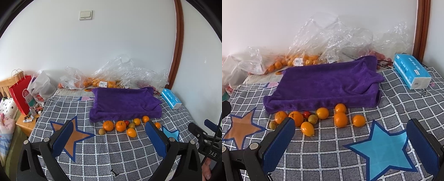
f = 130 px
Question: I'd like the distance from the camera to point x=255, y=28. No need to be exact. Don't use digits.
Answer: Fifty-eight centimetres

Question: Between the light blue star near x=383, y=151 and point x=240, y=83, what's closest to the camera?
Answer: The light blue star near x=383, y=151

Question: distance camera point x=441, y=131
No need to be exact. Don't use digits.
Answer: Twenty-five centimetres

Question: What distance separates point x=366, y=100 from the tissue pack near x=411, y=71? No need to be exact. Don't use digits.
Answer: Nineteen centimetres

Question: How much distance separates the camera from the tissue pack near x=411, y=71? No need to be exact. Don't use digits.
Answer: Thirty-eight centimetres

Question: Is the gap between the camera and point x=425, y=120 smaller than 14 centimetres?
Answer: No

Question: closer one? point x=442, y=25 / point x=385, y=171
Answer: Point x=385, y=171

